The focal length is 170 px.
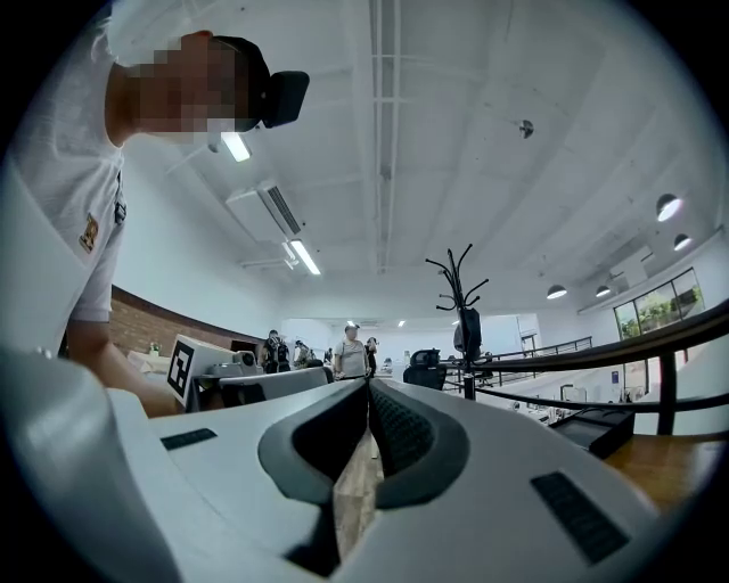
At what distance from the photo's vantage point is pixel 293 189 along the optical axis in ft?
8.843

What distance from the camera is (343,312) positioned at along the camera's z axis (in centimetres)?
510.4

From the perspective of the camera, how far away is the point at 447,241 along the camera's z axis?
4.097 metres

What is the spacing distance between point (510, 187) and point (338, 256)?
4334 millimetres

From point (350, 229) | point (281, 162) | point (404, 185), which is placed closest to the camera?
point (281, 162)

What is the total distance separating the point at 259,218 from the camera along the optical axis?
243.5 cm

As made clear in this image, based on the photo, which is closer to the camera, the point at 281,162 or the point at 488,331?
the point at 281,162

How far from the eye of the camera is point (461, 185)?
2.665m

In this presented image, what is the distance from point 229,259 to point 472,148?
17.312 feet

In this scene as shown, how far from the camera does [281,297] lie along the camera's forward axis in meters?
5.303

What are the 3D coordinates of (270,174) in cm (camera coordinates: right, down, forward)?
(-155.7, -196.1, 226.1)

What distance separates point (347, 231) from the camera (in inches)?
148.98

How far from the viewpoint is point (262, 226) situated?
2606 mm

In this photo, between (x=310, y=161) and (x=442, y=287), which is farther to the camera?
(x=442, y=287)

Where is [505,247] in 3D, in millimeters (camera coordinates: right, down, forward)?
(3987, -1362, 4076)

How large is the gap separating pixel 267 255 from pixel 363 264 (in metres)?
2.656

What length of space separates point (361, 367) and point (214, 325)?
127.76 inches
